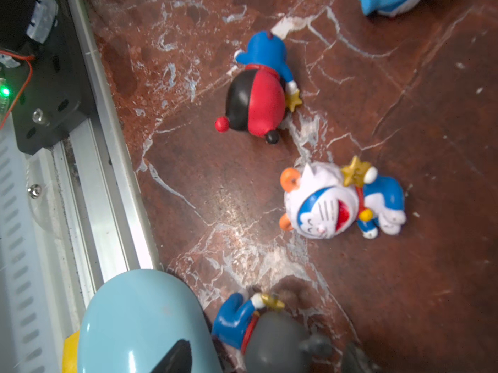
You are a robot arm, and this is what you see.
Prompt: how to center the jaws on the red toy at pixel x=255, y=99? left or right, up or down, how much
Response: Lining the jaws up with the red toy at pixel x=255, y=99 requires a translation of 0 centimetres left and 8 centimetres up.

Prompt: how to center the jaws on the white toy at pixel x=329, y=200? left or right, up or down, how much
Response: Lining the jaws up with the white toy at pixel x=329, y=200 requires a translation of 3 centimetres right and 5 centimetres up.

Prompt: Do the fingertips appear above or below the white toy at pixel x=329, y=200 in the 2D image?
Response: In the 2D image, the fingertips are below the white toy at pixel x=329, y=200.

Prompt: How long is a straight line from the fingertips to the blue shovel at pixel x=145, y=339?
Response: From the end effector fingertips to the blue shovel at pixel x=145, y=339 it is 6 centimetres.

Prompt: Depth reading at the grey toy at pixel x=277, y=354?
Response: From the viewpoint of this photo, the grey toy at pixel x=277, y=354 is 9 centimetres away.

